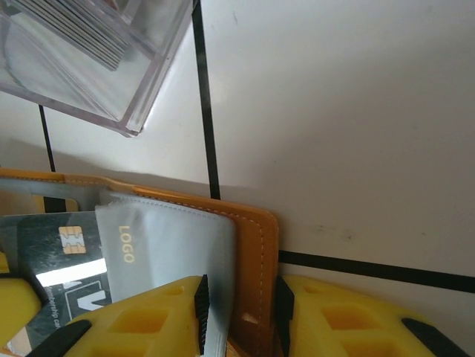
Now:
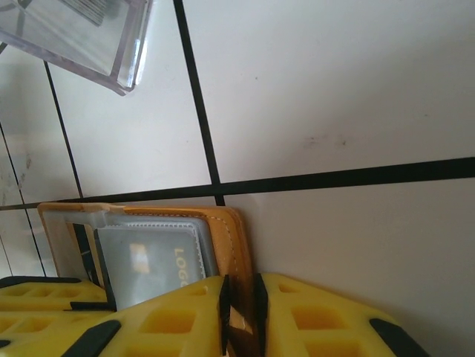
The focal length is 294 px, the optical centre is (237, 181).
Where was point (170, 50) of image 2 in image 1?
[187, 110]
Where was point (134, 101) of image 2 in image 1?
[140, 145]
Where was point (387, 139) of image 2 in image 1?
[387, 243]
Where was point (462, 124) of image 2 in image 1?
[451, 247]
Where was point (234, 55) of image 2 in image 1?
[255, 135]
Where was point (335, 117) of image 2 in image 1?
[345, 214]
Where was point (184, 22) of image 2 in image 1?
[206, 90]
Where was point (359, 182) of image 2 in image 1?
[358, 272]
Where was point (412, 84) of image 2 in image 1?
[415, 205]
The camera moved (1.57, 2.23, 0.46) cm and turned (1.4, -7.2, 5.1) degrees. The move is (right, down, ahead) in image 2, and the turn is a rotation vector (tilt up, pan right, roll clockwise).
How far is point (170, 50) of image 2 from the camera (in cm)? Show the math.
In image 1: (187, 110)
Lens distortion: small
Corrected for the turn = (187, 110) rotated by (-1.4, 7.2, -5.1) degrees = (219, 122)
Parallax in y = 122 - 50 = 72 px
Pixels from centre = 122 - 181 = -59 px
Depth = (focal length * move down - pixels from centre * move ahead) / parallax = (294 * 2.23 - (-59) * 0.46) / 72 = (655.62 - (-27.14)) / 72 = 682.76 / 72 = 9.5 cm
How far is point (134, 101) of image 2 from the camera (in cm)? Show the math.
In image 1: (140, 145)
Lens distortion: small
Corrected for the turn = (140, 145) rotated by (-1.4, 7.2, -5.1) degrees = (177, 160)
Parallax in y = 160 - 101 = 59 px
Pixels from centre = 160 - 181 = -21 px
Depth = (focal length * move down - pixels from centre * move ahead) / parallax = (294 * 2.23 - (-21) * 0.46) / 59 = (655.62 - (-9.66)) / 59 = 665.28 / 59 = 11.3 cm
